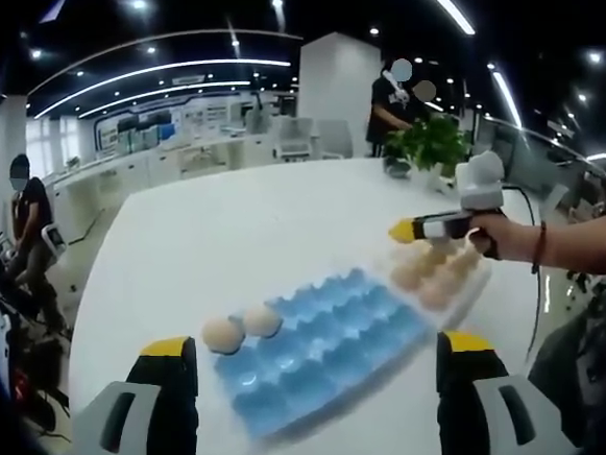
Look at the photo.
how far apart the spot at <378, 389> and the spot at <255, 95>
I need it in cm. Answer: Roughly 672.0 cm.
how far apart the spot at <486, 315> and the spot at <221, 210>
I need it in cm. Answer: Roughly 66.9 cm.
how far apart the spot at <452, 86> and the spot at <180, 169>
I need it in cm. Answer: Roughly 499.8 cm.
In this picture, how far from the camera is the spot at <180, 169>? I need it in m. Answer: The spot at <180, 169> sits about 2.351 m away.
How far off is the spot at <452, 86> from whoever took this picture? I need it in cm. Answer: I'd say 302.4 cm.
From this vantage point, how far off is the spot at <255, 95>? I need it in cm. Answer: Somewhere near 542.4 cm.
